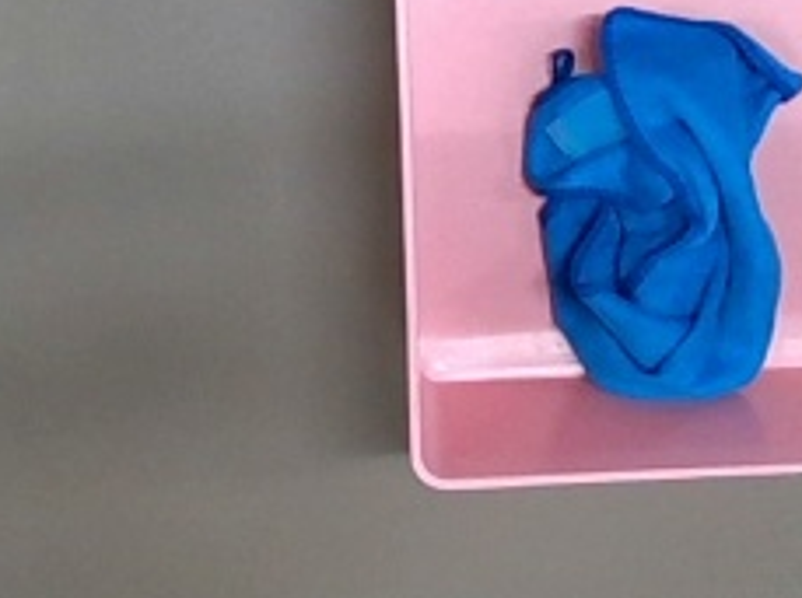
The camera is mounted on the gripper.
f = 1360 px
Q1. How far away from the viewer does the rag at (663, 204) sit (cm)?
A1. Approx. 58.9 cm.

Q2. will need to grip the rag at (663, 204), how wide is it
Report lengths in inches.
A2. Approx. 3.9 in.

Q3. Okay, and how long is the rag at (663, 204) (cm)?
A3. Approx. 16.8 cm.

